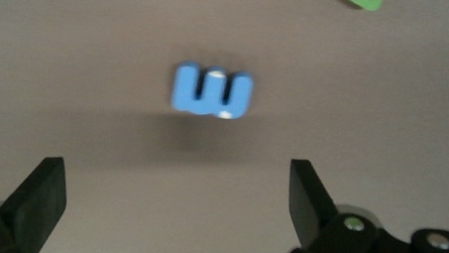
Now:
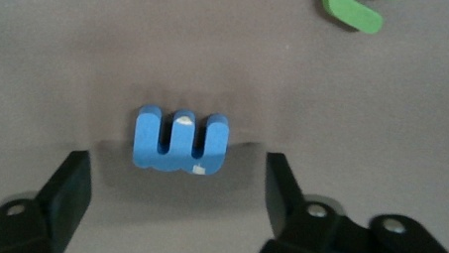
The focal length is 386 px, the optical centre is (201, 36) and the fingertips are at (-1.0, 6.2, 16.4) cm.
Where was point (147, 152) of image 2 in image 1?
[183, 98]
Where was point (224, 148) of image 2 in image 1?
[247, 98]
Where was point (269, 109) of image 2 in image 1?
[284, 69]
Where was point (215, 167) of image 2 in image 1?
[239, 113]
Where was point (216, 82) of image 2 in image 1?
[242, 45]
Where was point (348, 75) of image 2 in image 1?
[351, 45]
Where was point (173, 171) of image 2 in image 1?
[204, 115]
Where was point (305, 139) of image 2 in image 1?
[315, 95]
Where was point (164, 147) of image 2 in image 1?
[197, 95]
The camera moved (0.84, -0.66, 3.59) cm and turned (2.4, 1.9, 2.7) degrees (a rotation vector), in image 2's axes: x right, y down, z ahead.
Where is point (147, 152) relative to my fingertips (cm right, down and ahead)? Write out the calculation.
Same point in image 1: (183, 98)
Lens distortion: small
Corrected for the turn = (183, 98) rotated by (-2.4, -1.9, -2.7) degrees = (173, 116)
Disparity in y = 116 − 152 = -36 px
Pixels from centre = 116 − 36 = 80 px
Depth = (focal length × move down − pixels from centre × move ahead) / disparity = (386 × (-0.66) − 80 × 3.59) / (-36) = (-254.76 − 287.2) / (-36) = -541.96 / (-36) = 15.1 cm
Right of the camera = (x − centre x) × depth / focal length = (147 − 201) × 15.1 / 386 = -2.1 cm
Down from the camera = (y − centre y) × depth / focal length = (152 − 36) × 15.1 / 386 = 4.5 cm
From the fingertips = (right, down, depth) − fingertips = (-2.1, 4.5, 15.1) − (-1.0, 6.2, 16.4) = (-1.1, -1.7, -1.3) cm
Between the fingers? maybe
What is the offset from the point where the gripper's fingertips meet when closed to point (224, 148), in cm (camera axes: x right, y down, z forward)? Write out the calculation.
Same point in image 1: (247, 98)
Lens distortion: small
Corrected for the turn = (247, 98) rotated by (-2.4, -1.9, -2.7) degrees = (238, 113)
Disparity in y = 113 − 148 = -35 px
Pixels from centre = 113 − 36 = 77 px
Depth = (focal length × move down − pixels from centre × move ahead) / disparity = (386 × (-0.66) − 77 × 3.59) / (-35) = (-254.76 − 276.43) / (-35) = -531.19 / (-35) = 15.2 cm
Right of the camera = (x − centre x) × depth / focal length = (224 − 201) × 15.2 / 386 = 0.9 cm
Down from the camera = (y − centre y) × depth / focal length = (148 − 36) × 15.2 / 386 = 4.4 cm
From the fingertips = (right, down, depth) − fingertips = (0.9, 4.4, 15.2) − (-1.0, 6.2, 16.4) = (1.9, -1.8, -1.2) cm
Between the fingers? no
